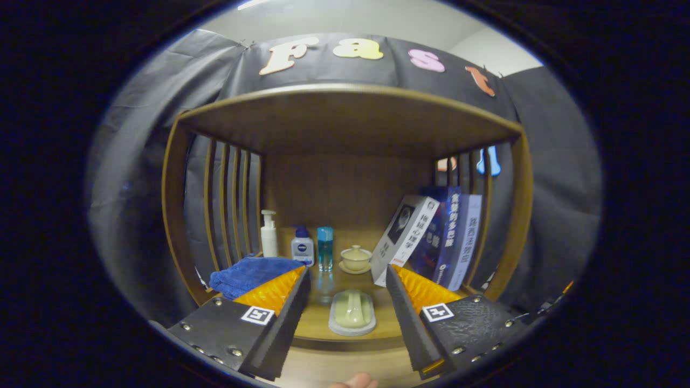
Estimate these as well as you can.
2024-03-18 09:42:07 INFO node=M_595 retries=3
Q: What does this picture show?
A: A two-jawed gripper reaches toward a wooden shelf holding toiletry bottles, a blue cloth, a lidded cup and some books, with black sheeting behind it.
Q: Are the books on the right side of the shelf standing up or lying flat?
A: They are standing up and leaning to one side.
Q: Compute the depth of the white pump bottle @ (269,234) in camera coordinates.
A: I'd estimate 43.3 cm.
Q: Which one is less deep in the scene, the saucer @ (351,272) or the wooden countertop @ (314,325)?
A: It looks like the wooden countertop is nearer.
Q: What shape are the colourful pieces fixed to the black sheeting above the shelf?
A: Letters of the alphabet
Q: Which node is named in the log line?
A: M_595
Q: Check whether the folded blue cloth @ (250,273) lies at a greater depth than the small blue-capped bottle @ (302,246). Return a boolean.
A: False
